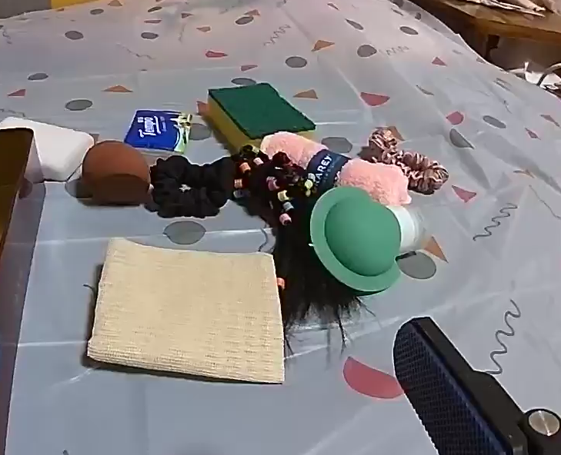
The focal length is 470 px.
depth reading for the spot at pixel (238, 345): 24.3 cm.
greater camera distance (the cream cloth @ (192, 311), the patterned tablecloth @ (545, 227)): The patterned tablecloth.
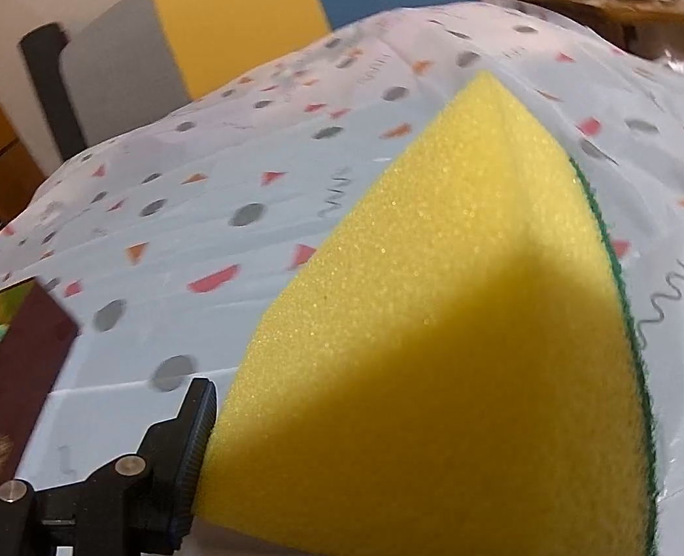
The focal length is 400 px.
depth reading for the spot at pixel (182, 253): 30.1 cm.
greater camera distance (the counter @ (277, 193), the spot at pixel (36, 181)): The spot at pixel (36, 181).
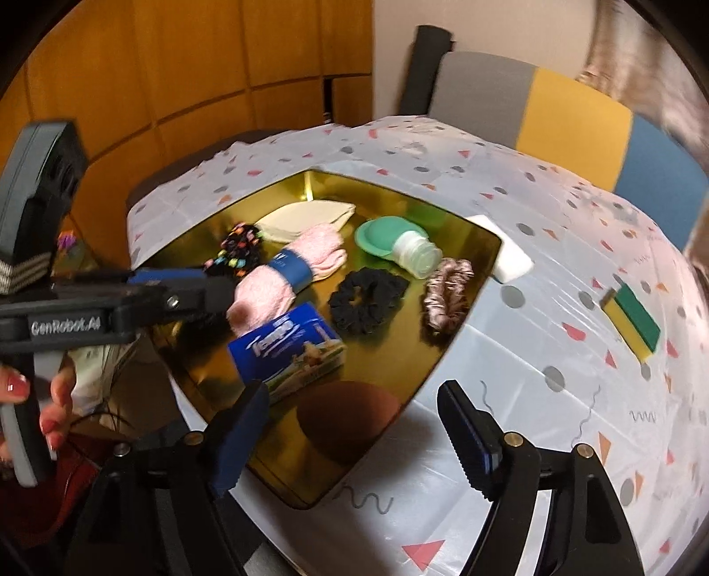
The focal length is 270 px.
depth reading for the matt brown sponge @ (346, 416): 13.4 cm.
greater camera distance (the spot at pixel (356, 396), the spot at pixel (480, 405)): The spot at pixel (480, 405).
